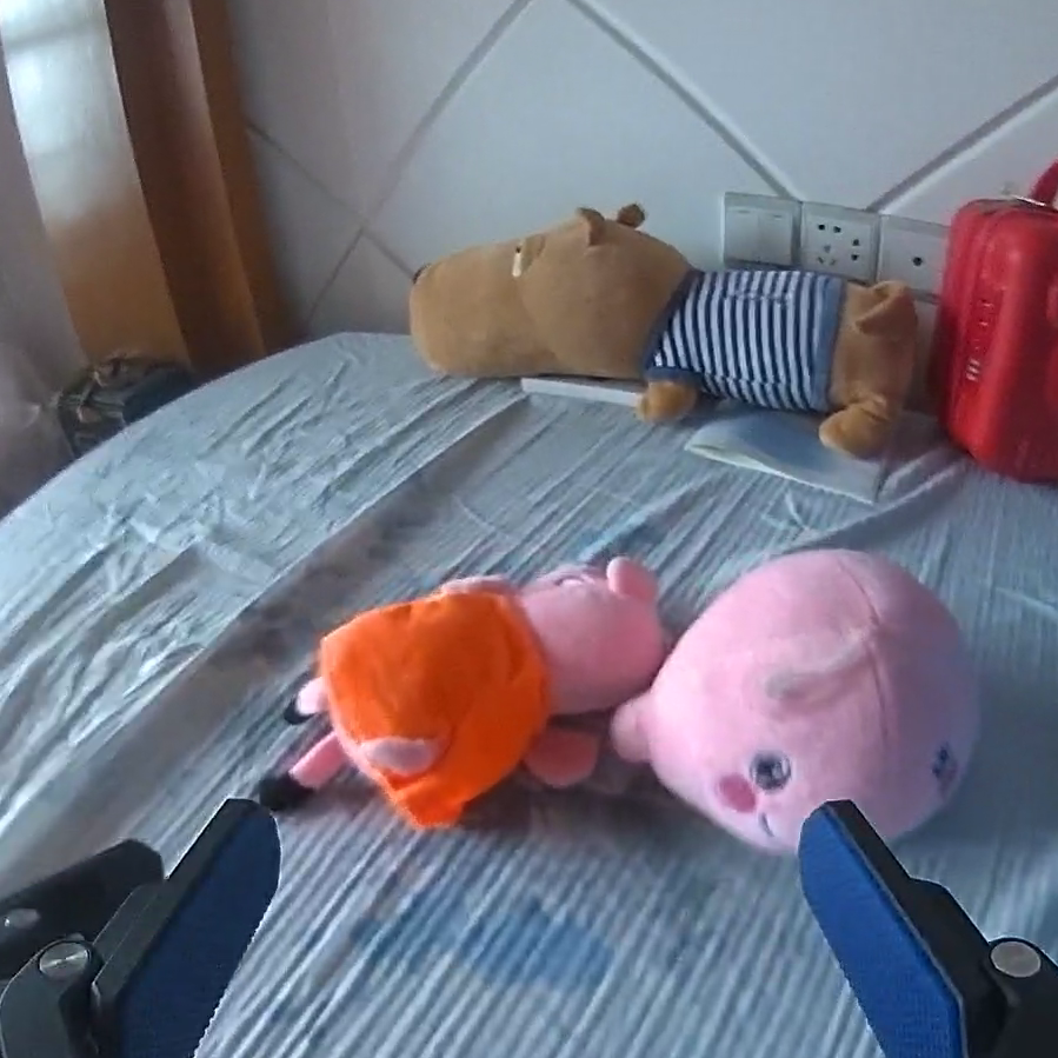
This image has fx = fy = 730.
Q1. If you faced the camera, which of your ears, left or right, would be farther from the pink plush toy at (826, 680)?
A1. right

Q2. If you covered the half of the photo that does show the pink plush toy, which half would stay visible, left or right?
A2. left

